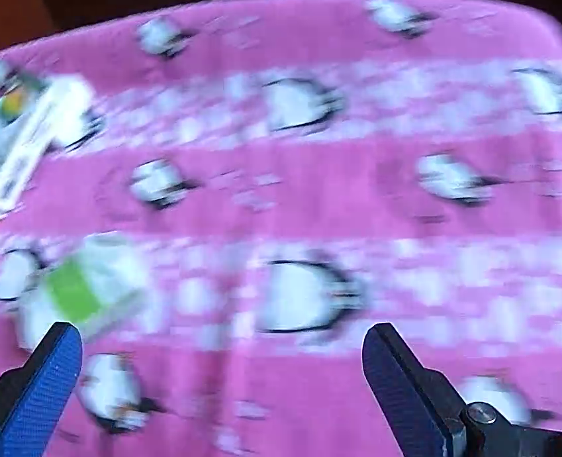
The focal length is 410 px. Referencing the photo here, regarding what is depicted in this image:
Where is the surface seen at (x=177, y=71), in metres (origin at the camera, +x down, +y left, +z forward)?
(-0.129, 0.081, 0.309)

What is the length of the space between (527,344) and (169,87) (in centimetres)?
30.8

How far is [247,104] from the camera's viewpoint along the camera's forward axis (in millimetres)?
292

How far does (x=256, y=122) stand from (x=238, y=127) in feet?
0.044

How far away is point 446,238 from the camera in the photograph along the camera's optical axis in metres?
0.217

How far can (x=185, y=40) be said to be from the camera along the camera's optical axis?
307 millimetres

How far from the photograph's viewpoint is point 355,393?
6.96 inches

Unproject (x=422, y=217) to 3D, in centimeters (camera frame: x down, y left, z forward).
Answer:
(-0.6, -8.3, 22.8)

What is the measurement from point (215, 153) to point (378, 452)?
8.36 inches

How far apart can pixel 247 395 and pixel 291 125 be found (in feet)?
0.593

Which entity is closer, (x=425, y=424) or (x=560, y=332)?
(x=425, y=424)

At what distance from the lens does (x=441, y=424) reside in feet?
0.236

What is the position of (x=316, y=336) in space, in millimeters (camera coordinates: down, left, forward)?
(53, -18, 196)

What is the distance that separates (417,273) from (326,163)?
0.310ft

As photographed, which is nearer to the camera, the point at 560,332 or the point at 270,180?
the point at 560,332

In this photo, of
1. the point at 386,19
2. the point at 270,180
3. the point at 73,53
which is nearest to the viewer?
the point at 270,180

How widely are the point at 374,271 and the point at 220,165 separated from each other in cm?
12.6

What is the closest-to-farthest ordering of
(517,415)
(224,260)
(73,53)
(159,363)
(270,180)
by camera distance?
(517,415), (159,363), (224,260), (270,180), (73,53)

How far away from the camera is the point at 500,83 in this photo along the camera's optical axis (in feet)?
0.845

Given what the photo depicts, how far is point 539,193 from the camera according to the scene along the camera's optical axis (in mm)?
220

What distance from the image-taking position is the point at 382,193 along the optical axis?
242 mm

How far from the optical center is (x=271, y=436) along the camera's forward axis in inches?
6.67

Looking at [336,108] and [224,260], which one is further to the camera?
[336,108]
